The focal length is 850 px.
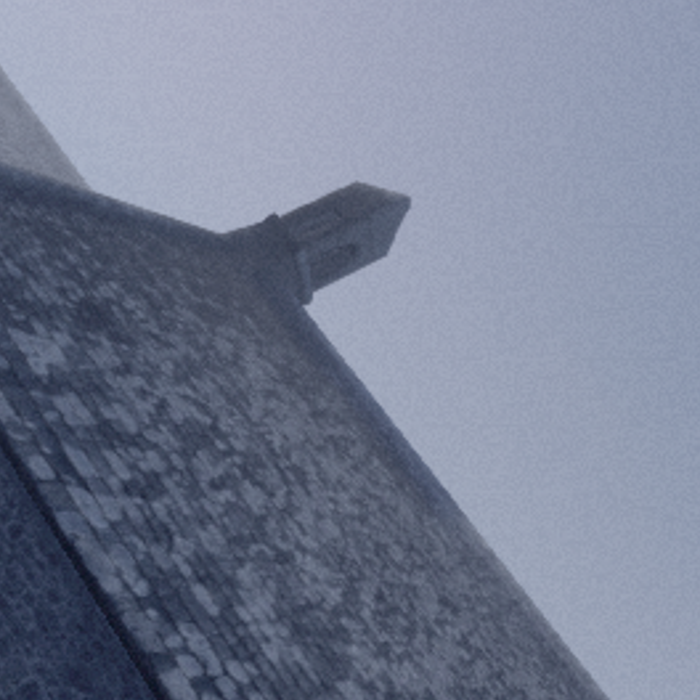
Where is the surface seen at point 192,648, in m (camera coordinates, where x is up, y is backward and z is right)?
(-3.93, -11.25, -2.03)

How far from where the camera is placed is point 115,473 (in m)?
13.3

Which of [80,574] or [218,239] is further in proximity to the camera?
[218,239]

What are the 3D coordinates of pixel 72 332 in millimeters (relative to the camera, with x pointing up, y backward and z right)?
(94, -15563, -4347)

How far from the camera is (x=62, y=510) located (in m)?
12.1

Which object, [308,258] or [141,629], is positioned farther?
[308,258]

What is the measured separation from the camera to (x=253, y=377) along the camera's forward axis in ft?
58.4

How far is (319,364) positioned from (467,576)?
613cm

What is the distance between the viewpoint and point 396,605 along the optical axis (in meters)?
14.4

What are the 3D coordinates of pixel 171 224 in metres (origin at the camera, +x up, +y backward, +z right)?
(2.50, -20.77, -3.65)

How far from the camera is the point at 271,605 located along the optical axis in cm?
1270

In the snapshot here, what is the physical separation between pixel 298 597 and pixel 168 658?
2.71 metres

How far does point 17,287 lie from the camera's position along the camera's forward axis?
15.7 m

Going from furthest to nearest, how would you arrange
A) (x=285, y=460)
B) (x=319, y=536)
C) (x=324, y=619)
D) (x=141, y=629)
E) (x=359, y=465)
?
(x=359, y=465) → (x=285, y=460) → (x=319, y=536) → (x=324, y=619) → (x=141, y=629)

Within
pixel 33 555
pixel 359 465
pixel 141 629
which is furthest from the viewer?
pixel 359 465

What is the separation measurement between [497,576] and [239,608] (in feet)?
22.9

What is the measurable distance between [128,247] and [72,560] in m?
8.81

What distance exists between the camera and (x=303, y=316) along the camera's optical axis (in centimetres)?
2161

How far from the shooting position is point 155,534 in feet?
41.5

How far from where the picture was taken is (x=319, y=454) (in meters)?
16.9

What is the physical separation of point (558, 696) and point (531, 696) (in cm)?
90

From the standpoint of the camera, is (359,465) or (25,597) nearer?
(25,597)

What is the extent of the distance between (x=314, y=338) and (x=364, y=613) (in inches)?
341
